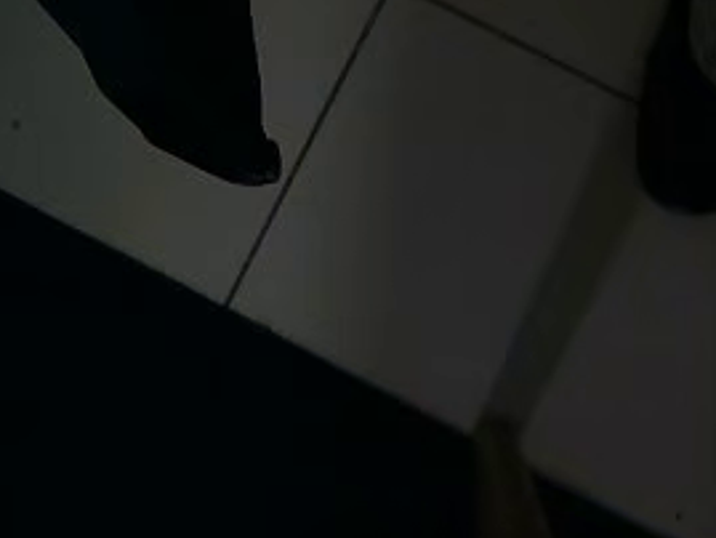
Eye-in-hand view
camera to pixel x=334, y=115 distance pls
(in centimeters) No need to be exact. 67 centimeters
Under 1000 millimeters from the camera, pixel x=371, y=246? yep
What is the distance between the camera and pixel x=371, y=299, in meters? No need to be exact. 0.67 meters
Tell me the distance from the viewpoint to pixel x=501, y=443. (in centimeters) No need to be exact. 60 centimeters
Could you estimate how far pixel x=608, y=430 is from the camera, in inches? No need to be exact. 25 inches
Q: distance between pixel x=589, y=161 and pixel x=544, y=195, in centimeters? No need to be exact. 3 centimeters
